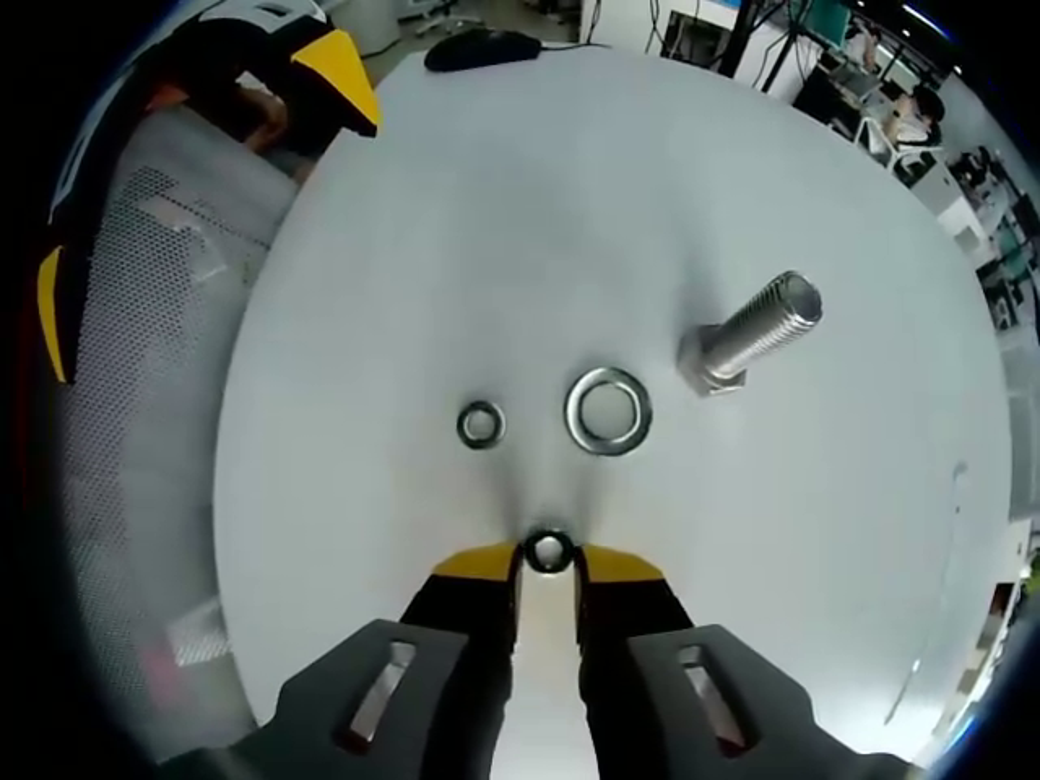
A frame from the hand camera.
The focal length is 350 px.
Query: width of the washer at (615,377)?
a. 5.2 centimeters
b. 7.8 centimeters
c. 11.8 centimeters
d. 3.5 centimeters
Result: d.
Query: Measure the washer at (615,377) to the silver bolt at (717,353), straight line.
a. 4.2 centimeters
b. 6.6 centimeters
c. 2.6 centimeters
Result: a.
